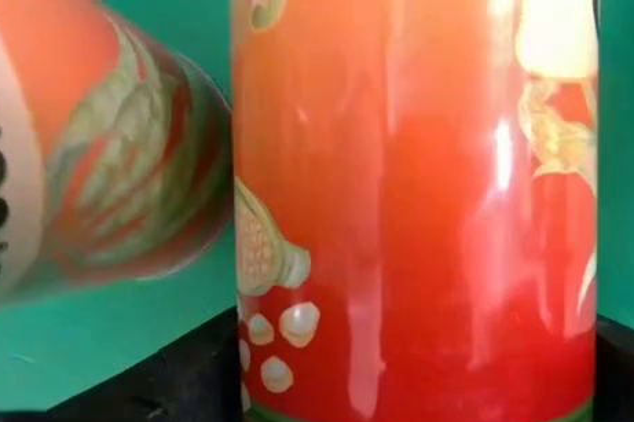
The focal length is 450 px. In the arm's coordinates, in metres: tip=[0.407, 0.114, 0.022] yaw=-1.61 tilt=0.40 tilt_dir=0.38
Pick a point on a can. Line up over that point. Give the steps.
Can: pixel (414, 103)
Where the gripper would land: (416, 319)
Gap right in the image ≈ 0.004 m
Gap up in the image ≈ 0.037 m
Image right, in the arm's axes = (cos(yaw), sin(yaw)) = (cos(-1.61), sin(-1.61)) = (-0.039, -0.999)
Image up, in the arm's axes = (-sin(yaw), cos(yaw)) = (0.999, -0.039)
Move = gap right * image right + gap up * image up = 0.004 * (-0.039, -0.999) + 0.037 * (0.999, -0.039) = (0.037, -0.005) m
New position = tip + move = (0.407, 0.114) + (0.037, -0.005) = (0.444, 0.109) m
Length of the move = sqrt(0.037^2 + (-0.005)^2) = 0.037 m
Lined up to begin with (within 0.02 m)? 0.037 >= 0.02, so no
